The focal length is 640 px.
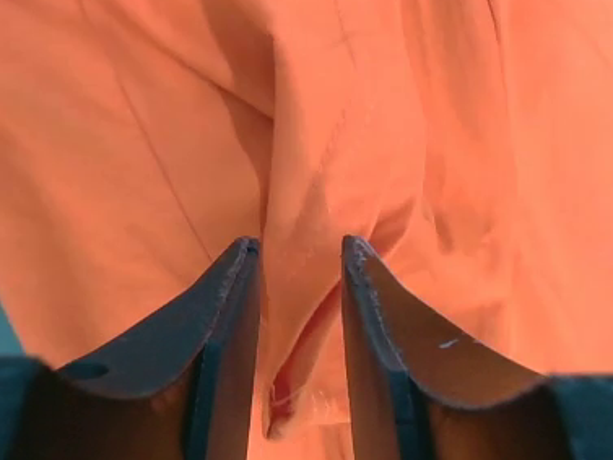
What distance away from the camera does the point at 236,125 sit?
0.176 m

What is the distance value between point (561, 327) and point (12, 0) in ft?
0.645

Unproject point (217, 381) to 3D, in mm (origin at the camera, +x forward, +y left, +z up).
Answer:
(83, 12, -19)

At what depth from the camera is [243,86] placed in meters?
0.171

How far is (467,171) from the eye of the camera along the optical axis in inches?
7.49

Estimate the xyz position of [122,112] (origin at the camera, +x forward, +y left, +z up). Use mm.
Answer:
(169, 50, 32)

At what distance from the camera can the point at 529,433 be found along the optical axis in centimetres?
3.9

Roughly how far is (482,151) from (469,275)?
3.7cm

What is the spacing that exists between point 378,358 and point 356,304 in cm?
2.9

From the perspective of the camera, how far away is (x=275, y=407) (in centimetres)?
16.9

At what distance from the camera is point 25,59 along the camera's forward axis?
0.161 meters

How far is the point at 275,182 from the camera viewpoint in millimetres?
165

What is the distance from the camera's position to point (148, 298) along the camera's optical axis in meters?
0.177

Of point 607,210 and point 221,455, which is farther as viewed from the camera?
point 607,210

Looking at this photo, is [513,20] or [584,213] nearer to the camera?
[513,20]

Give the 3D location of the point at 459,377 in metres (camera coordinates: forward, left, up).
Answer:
(0.076, -0.018, -0.017)

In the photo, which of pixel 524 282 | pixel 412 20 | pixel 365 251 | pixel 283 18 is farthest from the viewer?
pixel 524 282

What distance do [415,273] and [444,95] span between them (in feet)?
0.178

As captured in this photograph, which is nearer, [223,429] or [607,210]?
[223,429]

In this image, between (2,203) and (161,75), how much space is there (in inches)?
2.14

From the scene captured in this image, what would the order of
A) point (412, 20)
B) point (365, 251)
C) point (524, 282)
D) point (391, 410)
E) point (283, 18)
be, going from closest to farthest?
point (391, 410)
point (365, 251)
point (283, 18)
point (412, 20)
point (524, 282)

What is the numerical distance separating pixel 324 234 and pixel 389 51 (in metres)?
0.057

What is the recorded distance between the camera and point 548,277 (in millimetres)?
216
